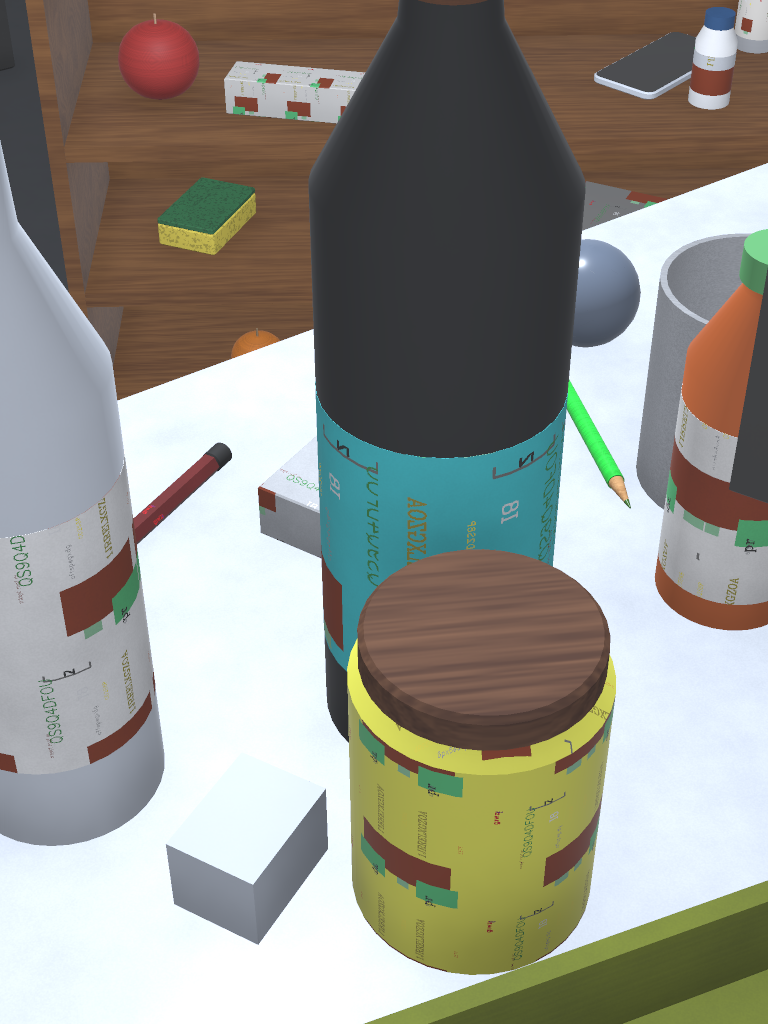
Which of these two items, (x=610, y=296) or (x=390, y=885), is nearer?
(x=390, y=885)

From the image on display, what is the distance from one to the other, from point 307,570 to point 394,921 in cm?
21.0

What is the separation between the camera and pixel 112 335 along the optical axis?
1875 mm

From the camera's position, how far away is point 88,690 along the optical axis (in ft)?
1.78

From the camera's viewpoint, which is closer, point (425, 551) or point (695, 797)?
point (425, 551)

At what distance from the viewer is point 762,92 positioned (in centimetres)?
166.8

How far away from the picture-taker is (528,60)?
1734 mm

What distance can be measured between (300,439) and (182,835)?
280mm

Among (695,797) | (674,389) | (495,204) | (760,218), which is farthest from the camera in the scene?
(760,218)

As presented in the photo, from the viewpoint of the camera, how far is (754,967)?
0.54 meters

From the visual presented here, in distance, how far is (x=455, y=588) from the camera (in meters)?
0.51

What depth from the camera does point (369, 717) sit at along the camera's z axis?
1.596 feet

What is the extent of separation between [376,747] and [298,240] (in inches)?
52.69

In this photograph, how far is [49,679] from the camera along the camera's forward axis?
0.53 metres

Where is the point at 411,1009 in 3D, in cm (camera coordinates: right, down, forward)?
(0.8, 15.2, 48.1)

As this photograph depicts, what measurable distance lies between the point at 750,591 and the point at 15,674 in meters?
0.31

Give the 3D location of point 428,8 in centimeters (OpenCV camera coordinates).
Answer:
(1.3, -14.4, 45.0)

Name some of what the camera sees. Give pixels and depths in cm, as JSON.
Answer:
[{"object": "pen", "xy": [596, 445], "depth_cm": 76.4}]
